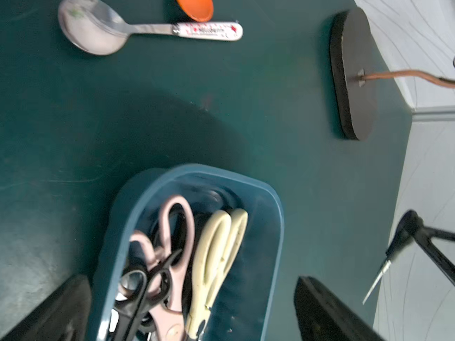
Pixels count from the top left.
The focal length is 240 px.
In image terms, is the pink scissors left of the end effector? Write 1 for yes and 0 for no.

1

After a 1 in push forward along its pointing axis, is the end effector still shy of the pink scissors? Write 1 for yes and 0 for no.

1

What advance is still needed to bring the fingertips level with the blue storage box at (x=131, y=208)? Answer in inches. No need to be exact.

2 in

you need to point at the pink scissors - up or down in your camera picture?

down

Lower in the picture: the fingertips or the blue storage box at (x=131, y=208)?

the fingertips

